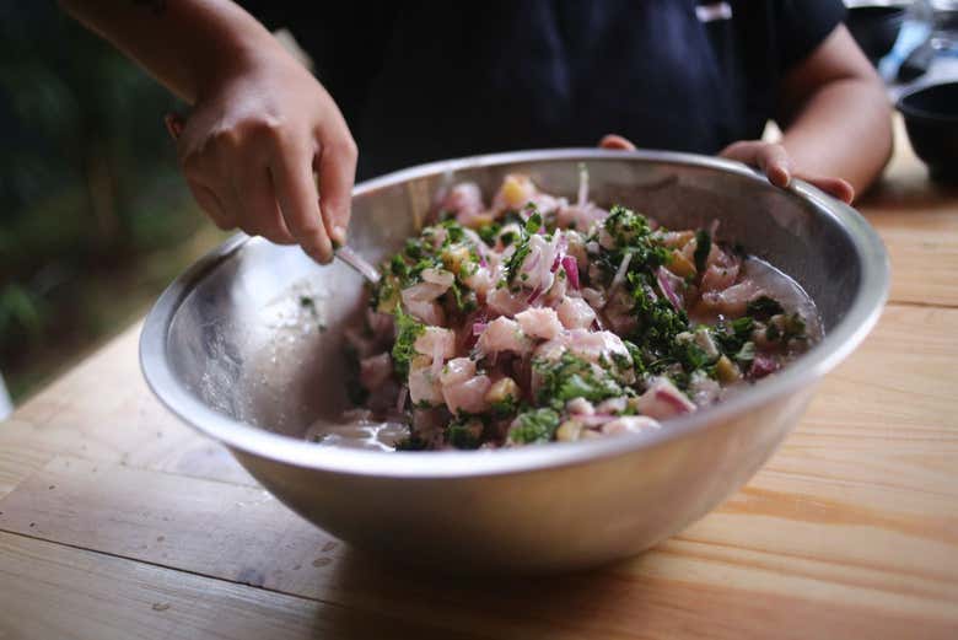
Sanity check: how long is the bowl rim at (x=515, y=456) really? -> Looks like 0.314m.
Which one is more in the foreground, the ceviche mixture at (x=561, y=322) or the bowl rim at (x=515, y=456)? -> The bowl rim is the nearer one.
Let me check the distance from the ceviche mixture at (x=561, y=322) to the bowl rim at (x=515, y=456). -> Around 0.151m.
